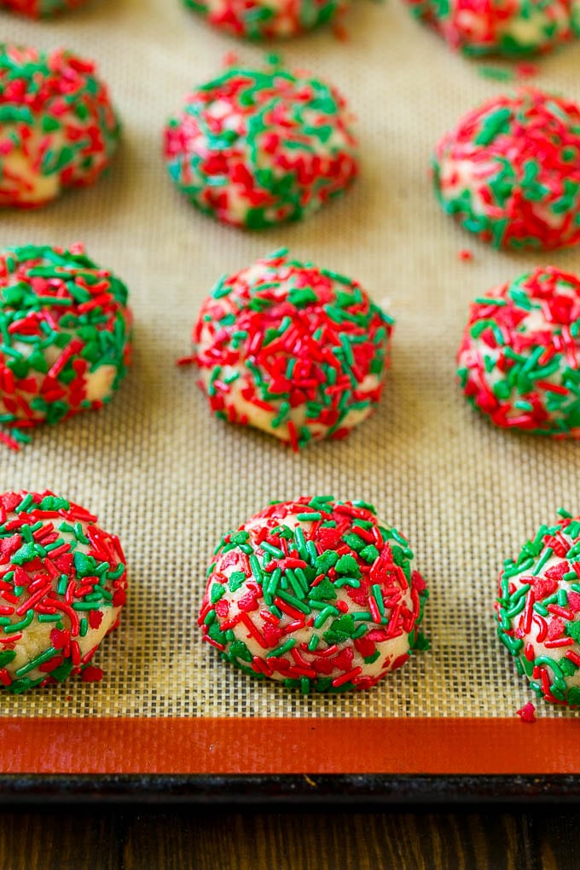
Q: Estimate depth: the sprinkle-covered cookie at (315, 597).
A: 29.0 cm
Q: What's the range from the camera to the spot at (84, 574)?
A: 29.3 cm
Q: How much farther than the spot at (269, 716) is the spot at (123, 255) from the camera?
A: 6.7 cm
Q: What distance is the spot at (373, 588) from the camera at?
A: 29.2 cm
